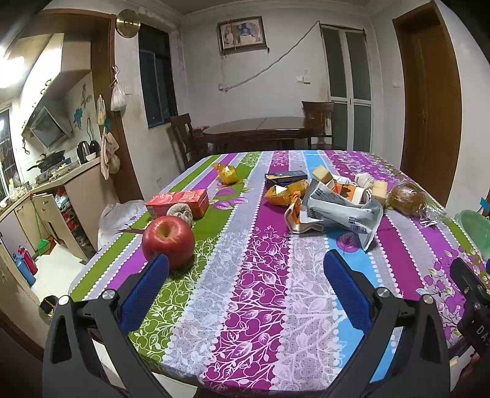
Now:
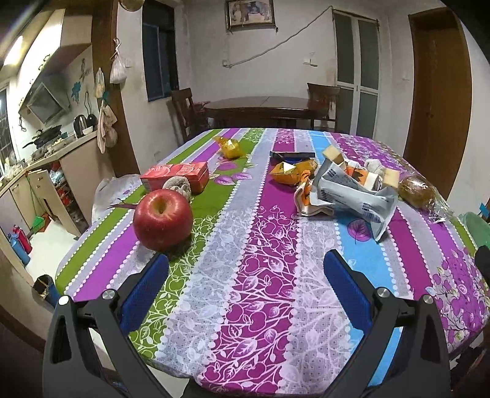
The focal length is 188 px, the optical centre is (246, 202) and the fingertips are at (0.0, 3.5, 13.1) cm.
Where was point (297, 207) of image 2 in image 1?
[288, 226]
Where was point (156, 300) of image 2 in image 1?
[163, 311]
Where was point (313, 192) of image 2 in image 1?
[303, 211]
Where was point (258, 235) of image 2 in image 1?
[253, 253]
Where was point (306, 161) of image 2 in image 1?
[298, 182]
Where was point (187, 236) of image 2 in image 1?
[190, 257]
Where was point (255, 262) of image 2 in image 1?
[251, 276]
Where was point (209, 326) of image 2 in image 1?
[210, 332]
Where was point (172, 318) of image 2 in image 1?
[178, 326]
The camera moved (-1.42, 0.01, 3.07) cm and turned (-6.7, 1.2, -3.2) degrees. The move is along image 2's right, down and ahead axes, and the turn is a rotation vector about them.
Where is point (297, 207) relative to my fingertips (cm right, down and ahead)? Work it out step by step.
Same point in image 1: (288, 226)
Lens distortion: small
Without the rotation = (288, 226) rotated by (6.7, -1.2, 3.2) degrees = (283, 206)
Shift in x = 283 − 297 = -14 px
Pixels from centre = 283 − 246 = 37 px
Depth = (focal length × move right − pixels from centre × move ahead) / shift = (188 × (-1.42) − 37 × 3.07) / (-14) = (-266.96 − 113.59) / (-14) = -380.55 / (-14) = 27.2 cm
Right of the camera = (x − centre x) × depth / focal length = (297 − 246) × 27.2 / 188 = 7.4 cm
Down from the camera = (y − centre y) × depth / focal length = (207 − 202) × 27.2 / 188 = 0.7 cm
From the fingertips = (right, down, depth) − fingertips = (7.4, 0.7, 27.2) − (0.0, 3.5, 13.1) = (7.4, -2.8, 14.1) cm
Between the fingers? no
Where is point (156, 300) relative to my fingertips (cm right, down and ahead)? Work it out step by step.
Same point in image 1: (163, 311)
Lens distortion: too large to triangulate
Estimated depth ≈ 16.4 cm
Right of the camera ≈ -9.6 cm
Down from the camera ≈ 10.5 cm
From the fingertips = (right, down, depth) − fingertips = (-9.6, 10.5, 16.4) − (0.0, 3.5, 13.1) = (-9.6, 7.0, 3.3) cm
Between the fingers? no
